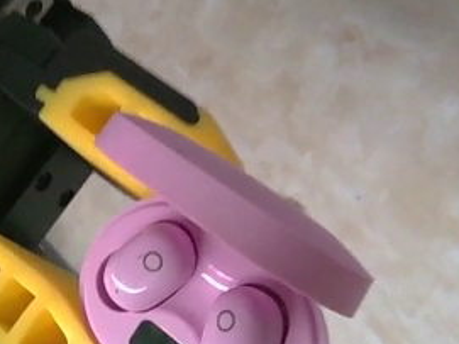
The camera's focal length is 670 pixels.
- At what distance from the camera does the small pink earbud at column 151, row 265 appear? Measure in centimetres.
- 13.9 centimeters
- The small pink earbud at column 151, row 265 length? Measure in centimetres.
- 2.2 centimeters
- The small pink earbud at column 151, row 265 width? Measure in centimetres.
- 1.4 centimeters
